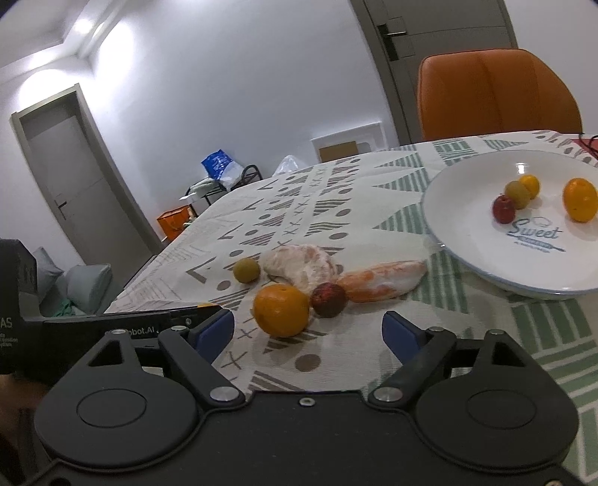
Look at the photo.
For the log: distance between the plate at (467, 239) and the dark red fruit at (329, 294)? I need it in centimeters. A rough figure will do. It comes to 12 cm.
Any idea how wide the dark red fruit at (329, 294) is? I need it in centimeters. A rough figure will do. I'd estimate 3 cm.
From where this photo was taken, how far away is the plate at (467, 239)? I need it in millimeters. Looks like 199 mm.
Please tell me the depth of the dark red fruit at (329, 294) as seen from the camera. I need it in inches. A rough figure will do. 8 in or so.
